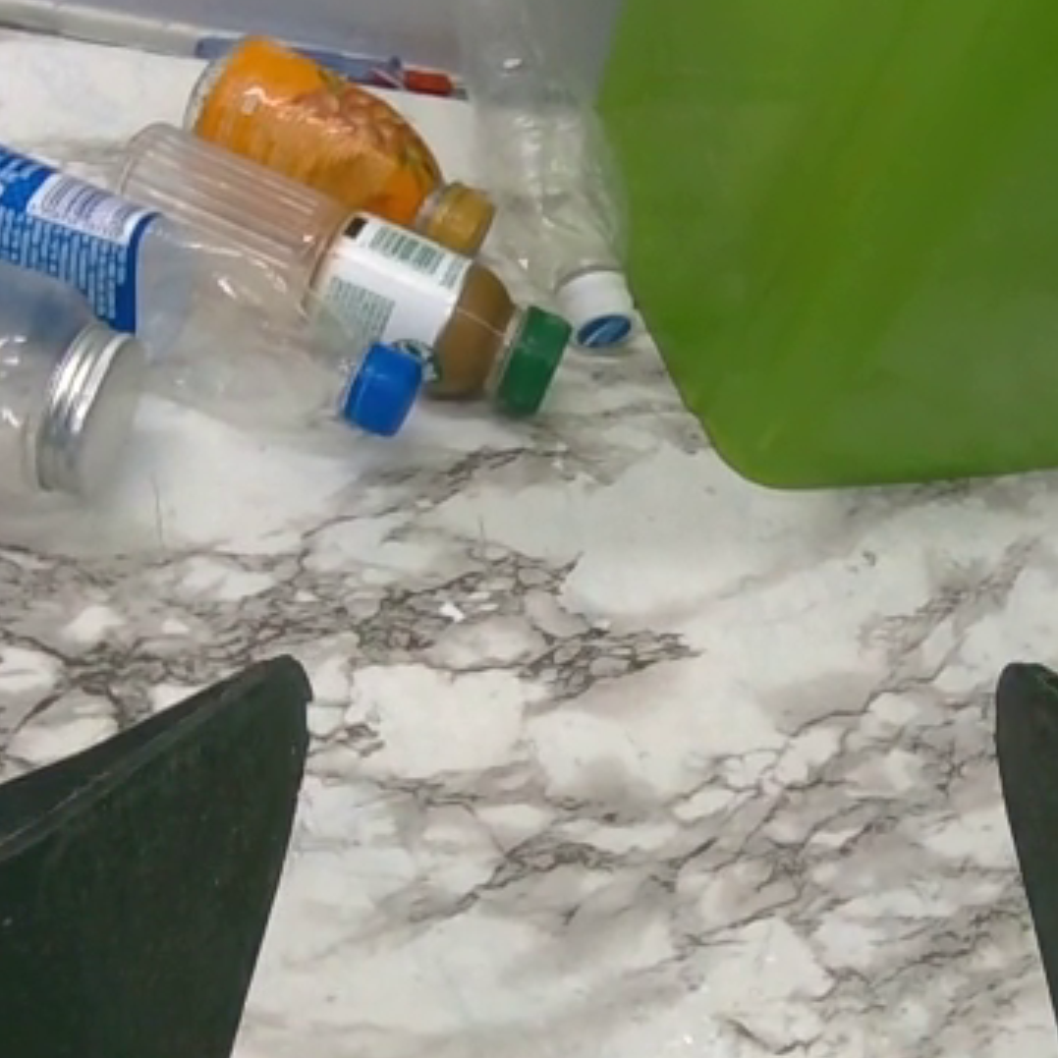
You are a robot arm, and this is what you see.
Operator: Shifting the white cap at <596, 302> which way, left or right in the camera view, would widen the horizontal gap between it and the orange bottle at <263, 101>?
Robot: right
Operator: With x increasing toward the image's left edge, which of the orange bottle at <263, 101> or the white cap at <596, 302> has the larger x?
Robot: the orange bottle
